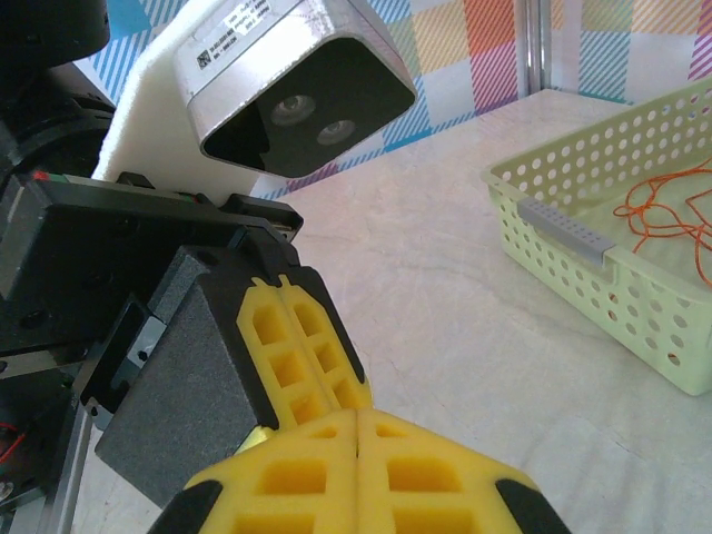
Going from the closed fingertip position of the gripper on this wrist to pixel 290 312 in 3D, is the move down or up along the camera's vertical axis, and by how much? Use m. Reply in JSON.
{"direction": "up", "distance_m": 0.024}

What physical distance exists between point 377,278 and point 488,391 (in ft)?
0.536

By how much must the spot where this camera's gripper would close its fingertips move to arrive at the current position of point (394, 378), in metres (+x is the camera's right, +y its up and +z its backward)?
(0.030, -0.045, -0.226)

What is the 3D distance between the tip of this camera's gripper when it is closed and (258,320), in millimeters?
36

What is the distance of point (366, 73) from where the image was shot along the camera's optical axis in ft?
0.303

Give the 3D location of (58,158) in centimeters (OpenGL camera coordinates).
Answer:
(-8.5, 3.2, -12.6)

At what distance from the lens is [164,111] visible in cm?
10.4

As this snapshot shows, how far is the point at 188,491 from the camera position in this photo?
0.062 meters

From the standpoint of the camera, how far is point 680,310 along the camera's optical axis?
22.3 centimetres

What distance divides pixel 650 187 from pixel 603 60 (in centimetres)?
31.7

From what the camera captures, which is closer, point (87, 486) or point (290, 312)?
point (290, 312)

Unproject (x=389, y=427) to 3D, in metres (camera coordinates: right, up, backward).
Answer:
(0.007, -0.030, -0.081)

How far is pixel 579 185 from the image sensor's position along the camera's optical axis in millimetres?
394

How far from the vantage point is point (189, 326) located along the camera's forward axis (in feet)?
0.315

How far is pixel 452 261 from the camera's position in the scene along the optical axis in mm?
410

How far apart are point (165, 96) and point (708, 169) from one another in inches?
18.86

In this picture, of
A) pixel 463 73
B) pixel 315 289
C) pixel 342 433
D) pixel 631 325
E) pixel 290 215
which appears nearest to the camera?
pixel 342 433

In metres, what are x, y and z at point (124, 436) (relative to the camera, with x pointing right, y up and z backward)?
(-0.054, -0.040, -0.104)

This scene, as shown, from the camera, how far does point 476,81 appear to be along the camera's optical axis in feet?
2.377

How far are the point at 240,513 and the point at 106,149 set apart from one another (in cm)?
9.2

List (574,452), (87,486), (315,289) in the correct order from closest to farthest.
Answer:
1. (315,289)
2. (574,452)
3. (87,486)

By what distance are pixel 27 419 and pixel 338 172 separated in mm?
514

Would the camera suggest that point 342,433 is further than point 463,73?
No

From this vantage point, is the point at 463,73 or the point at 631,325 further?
the point at 463,73

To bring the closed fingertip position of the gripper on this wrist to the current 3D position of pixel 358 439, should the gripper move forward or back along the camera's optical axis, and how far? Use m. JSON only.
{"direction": "back", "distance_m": 0.017}

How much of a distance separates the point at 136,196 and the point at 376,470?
81 mm

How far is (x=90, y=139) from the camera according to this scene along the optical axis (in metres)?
0.133
